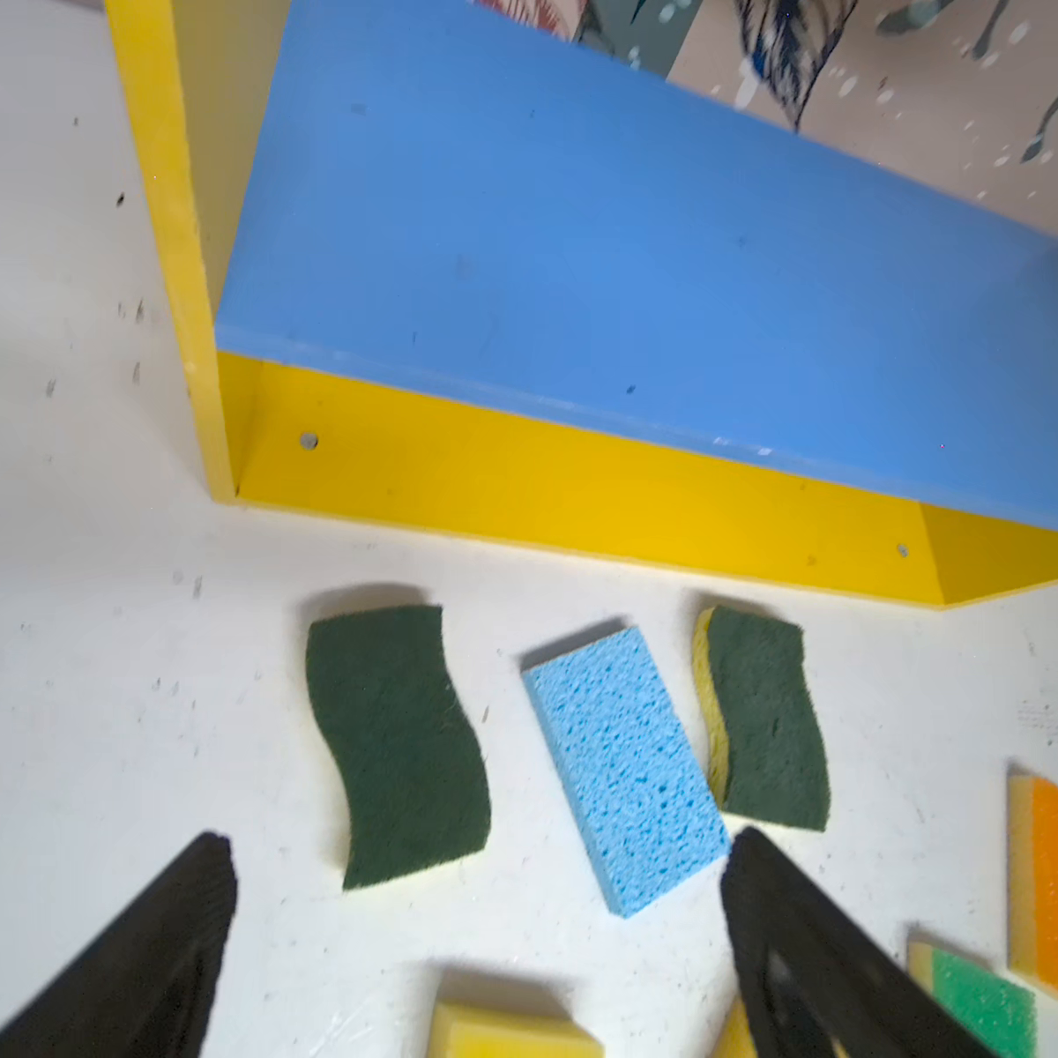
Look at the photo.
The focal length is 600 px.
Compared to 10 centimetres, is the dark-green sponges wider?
nope

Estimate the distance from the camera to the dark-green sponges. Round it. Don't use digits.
twenty-eight centimetres

